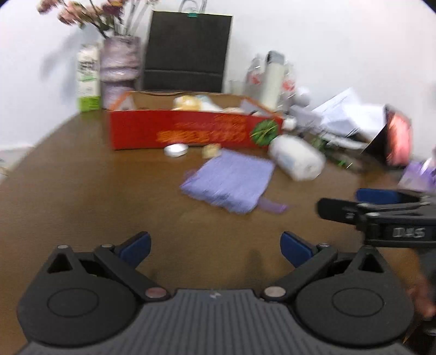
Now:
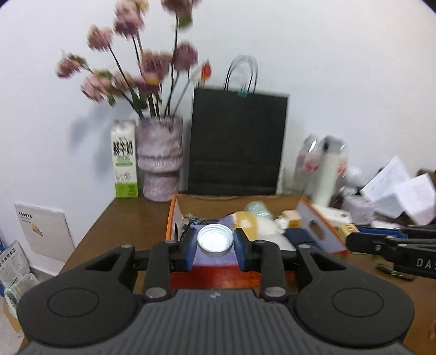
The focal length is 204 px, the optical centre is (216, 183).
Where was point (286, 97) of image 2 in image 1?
[230, 17]
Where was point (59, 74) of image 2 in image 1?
[40, 10]
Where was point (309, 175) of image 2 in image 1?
[257, 87]
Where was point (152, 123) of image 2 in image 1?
[114, 40]
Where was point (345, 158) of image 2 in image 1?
[293, 78]
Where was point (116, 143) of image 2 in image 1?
[81, 62]
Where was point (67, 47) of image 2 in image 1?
out of view
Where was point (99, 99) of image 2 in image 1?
[72, 23]
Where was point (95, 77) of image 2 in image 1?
[70, 6]
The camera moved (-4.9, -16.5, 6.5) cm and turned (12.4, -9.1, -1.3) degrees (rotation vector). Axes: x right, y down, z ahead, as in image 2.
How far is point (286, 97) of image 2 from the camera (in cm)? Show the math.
In image 1: (230, 17)
Lens distortion: too large to triangulate
Estimated depth ≈ 48.3 cm
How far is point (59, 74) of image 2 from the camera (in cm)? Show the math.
In image 1: (40, 10)
Lens distortion: too large to triangulate
Estimated depth ≈ 34.3 cm
